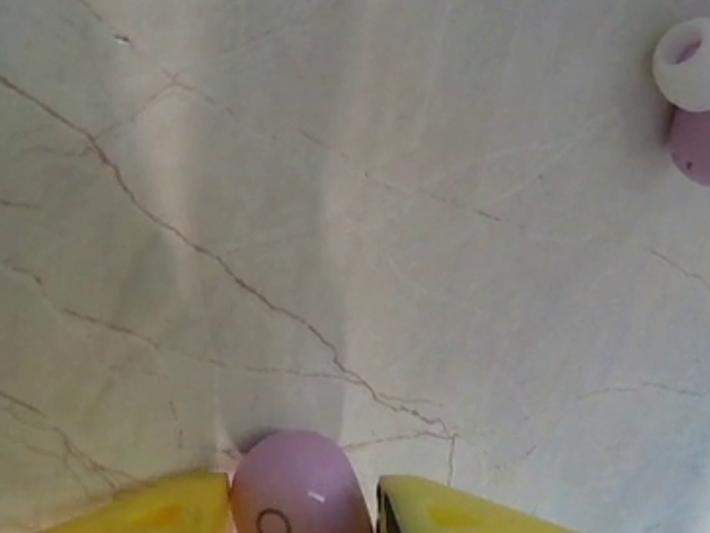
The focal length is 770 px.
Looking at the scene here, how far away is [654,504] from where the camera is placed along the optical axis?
188 millimetres

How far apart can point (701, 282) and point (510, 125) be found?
2.88 inches

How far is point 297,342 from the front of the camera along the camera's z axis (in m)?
0.092

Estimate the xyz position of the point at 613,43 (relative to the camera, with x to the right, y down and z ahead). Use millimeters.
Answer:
(34, -30, 104)

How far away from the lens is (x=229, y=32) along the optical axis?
69 millimetres

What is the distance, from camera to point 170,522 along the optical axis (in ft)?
0.257

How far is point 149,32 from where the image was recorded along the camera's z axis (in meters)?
0.064

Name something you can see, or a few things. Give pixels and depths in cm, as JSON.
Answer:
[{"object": "lilac earbud", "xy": [299, 522], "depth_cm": 8.8}]

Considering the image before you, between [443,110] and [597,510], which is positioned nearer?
[443,110]

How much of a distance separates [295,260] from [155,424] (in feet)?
0.078

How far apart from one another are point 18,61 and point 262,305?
0.125 feet

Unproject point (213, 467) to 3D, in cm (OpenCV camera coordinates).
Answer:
(-1.7, 2.4, 9.3)

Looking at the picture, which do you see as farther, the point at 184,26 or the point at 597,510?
the point at 597,510

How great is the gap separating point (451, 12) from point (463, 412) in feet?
0.205

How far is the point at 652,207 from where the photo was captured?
12.9 cm

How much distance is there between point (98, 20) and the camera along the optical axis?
0.200ft

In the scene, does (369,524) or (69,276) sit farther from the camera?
(369,524)

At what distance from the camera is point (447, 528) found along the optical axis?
0.254 ft
